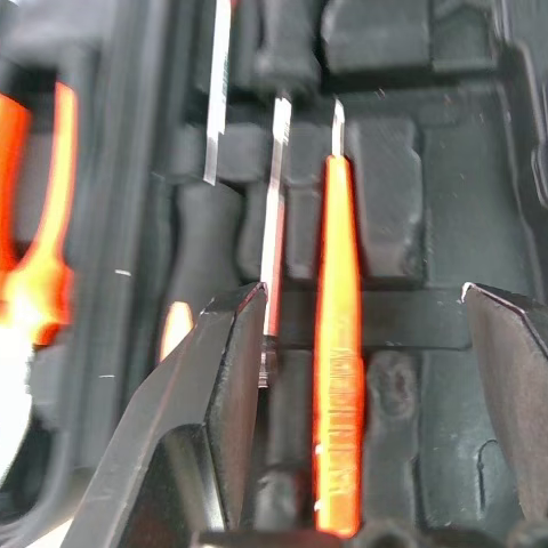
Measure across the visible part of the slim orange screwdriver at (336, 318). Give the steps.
Physical size ≈ 1.3 cm
Opposite edges: (315, 318), (361, 318)
Size in the image = 361 − 315 = 46 px
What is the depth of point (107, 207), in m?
0.140
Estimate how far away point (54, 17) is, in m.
0.169
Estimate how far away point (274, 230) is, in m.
0.134
